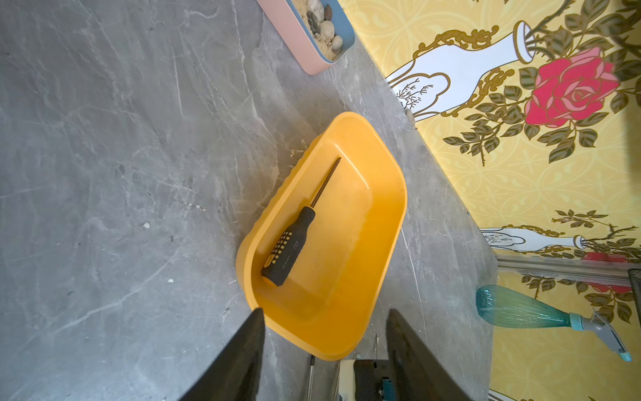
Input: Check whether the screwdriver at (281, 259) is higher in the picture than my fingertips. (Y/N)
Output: Y.
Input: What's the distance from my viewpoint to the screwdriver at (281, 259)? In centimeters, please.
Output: 23.8 centimetres.
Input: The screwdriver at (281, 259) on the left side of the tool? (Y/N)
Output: Y.
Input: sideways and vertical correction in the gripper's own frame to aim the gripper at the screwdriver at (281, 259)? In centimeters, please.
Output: Left 4.3 centimetres, down 7.7 centimetres.
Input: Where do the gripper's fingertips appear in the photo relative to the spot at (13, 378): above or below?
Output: Above.
